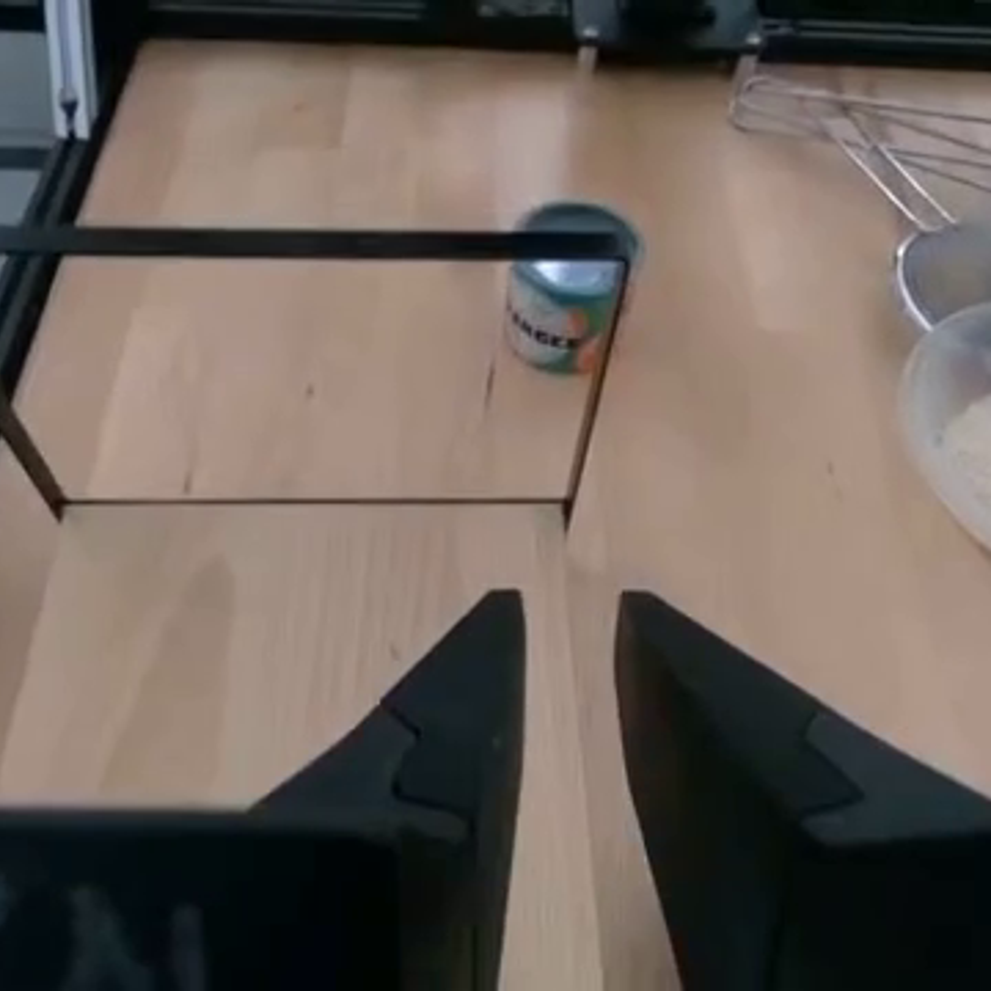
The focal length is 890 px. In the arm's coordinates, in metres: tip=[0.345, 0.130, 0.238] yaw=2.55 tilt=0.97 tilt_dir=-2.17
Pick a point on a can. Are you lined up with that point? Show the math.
Can: at (560, 290)
Where the gripper would land if lowered vertically: (513, 925)
Offset right in the image ≈ 0.023 m
Offset up in the image ≈ 0.263 m
Image right, in the arm's axes = (cos(yaw), sin(yaw)) = (cos(2.55), sin(2.55)) = (-0.830, 0.558)
Image up, in the arm's axes = (-sin(yaw), cos(yaw)) = (-0.558, -0.830)
Move = offset right · image right + offset up · image up = 0.023 · (-0.830, 0.558) + 0.263 · (-0.558, -0.830) = (-0.166, -0.205) m
Target = tip + move = (0.345, 0.130) + (-0.166, -0.205) = (0.179, -0.075) m
Distance to move = √((-0.166)² + (-0.205)²) = 0.264 m
Lined up (within 0.02 m)? 0.264 ≥ 0.02, so no
